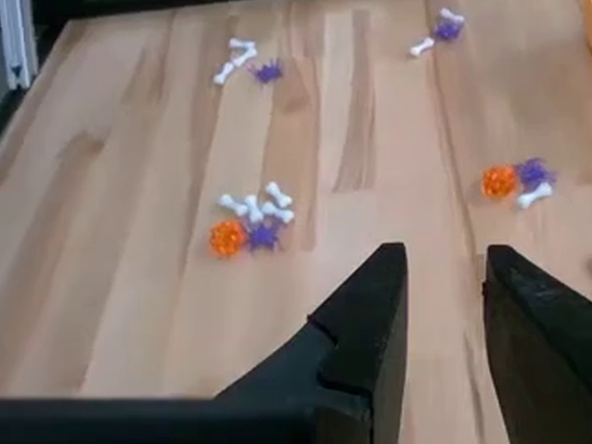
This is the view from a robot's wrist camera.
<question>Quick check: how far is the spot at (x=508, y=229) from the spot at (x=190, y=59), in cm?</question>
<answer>About 34.5cm</answer>
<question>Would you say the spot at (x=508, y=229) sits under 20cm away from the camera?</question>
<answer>No</answer>
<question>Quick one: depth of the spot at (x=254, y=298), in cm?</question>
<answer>About 38.4cm</answer>
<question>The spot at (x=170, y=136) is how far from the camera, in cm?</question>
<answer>About 50.3cm</answer>
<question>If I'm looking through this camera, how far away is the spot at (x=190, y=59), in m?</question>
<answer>About 0.568m</answer>
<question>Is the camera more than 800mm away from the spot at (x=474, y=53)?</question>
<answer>No</answer>
